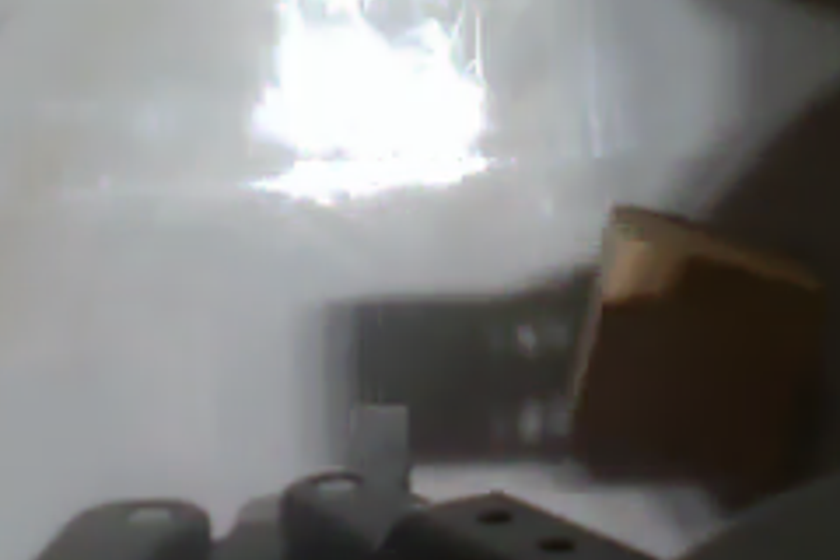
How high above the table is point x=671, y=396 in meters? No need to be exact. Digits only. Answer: 0.03
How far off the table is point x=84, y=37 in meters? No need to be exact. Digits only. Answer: 0.00
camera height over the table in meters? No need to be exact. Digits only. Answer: 0.26
